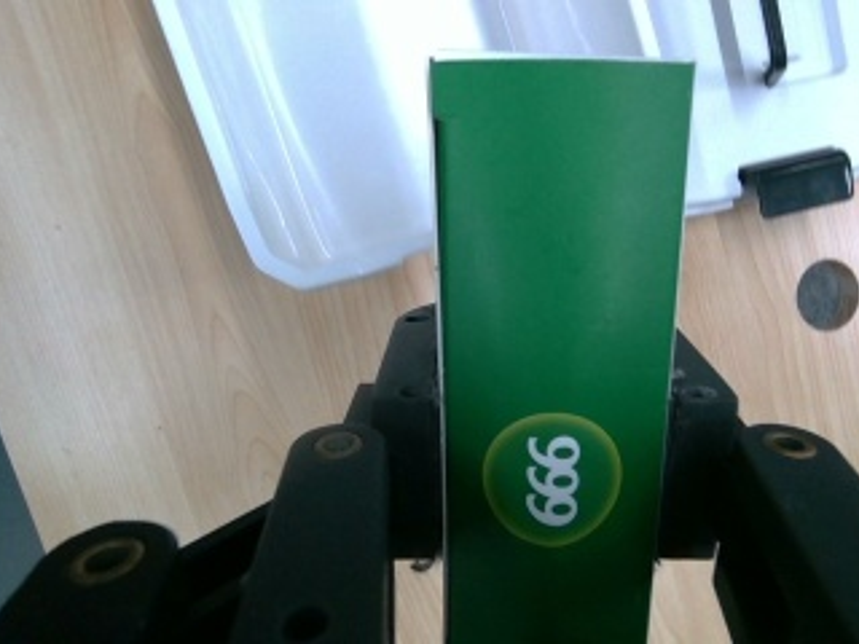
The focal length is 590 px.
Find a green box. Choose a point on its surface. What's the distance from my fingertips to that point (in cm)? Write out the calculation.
Where the fingertips would meet: pixel (528, 355), depth ~ 11.2 cm
Green box: pixel (559, 130), depth ~ 6.5 cm
Forward = object depth - fingertip depth = 6.5 - 11.2 = -4.7 cm
Right of the fingertips ~ 0.0 cm
Down from the fingertips ~ -2.8 cm
Distance = sqrt(forward**2 + right**2 + down**2) = sqrt((-4.7)**2 + 0.0**2 + (-2.8)**2) = 5.5 cm
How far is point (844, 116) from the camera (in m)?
0.360
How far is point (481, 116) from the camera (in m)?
0.065
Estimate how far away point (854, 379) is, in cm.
40.4
